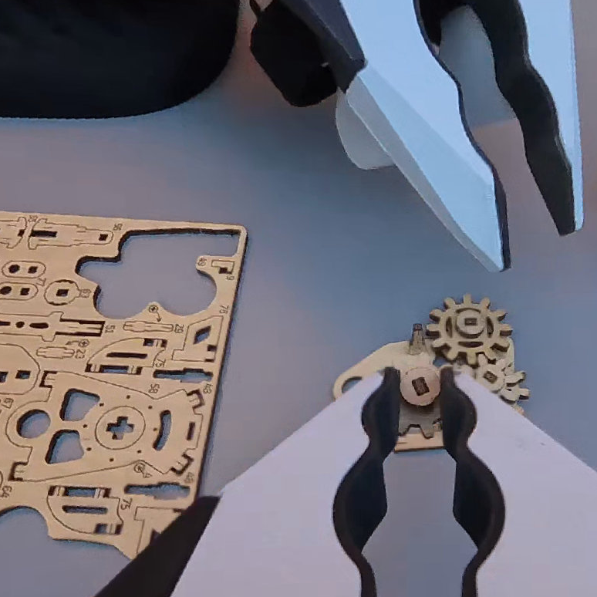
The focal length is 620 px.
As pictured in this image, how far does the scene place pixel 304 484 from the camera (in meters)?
0.095

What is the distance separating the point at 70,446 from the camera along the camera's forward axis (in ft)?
0.695

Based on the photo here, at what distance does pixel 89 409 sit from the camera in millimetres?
219

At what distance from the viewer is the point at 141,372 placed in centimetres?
22.3

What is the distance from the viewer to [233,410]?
8.32 inches

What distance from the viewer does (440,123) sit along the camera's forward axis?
17.4cm

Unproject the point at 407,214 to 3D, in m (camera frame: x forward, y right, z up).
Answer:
(0.254, 0.045, 0.031)

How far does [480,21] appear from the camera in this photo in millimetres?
202

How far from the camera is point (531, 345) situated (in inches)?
8.29

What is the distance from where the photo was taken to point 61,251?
259mm
